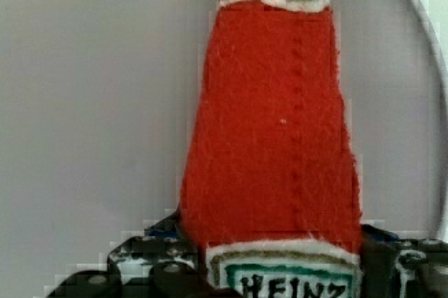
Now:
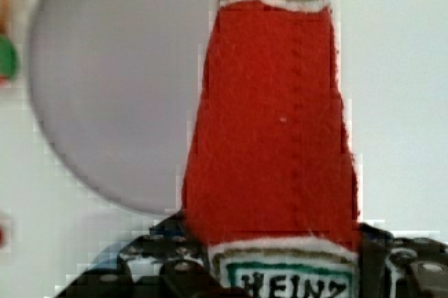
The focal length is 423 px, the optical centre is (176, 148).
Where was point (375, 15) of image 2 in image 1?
out of view
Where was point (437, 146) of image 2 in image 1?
out of view
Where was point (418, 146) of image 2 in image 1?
out of view
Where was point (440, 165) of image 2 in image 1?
out of view
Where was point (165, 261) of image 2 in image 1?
on the gripper
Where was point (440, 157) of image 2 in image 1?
out of view
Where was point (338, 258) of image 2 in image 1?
moved
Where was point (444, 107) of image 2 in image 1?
out of view
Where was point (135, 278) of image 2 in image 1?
on the gripper
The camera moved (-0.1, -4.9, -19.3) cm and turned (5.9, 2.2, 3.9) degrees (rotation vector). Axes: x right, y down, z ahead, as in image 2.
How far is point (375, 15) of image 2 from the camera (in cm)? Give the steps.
In image 1: out of view, so can't triangulate
Depth by eye: about 36.3 cm
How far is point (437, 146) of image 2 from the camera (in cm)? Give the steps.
In image 1: out of view, so can't triangulate
Depth by eye: about 36.4 cm
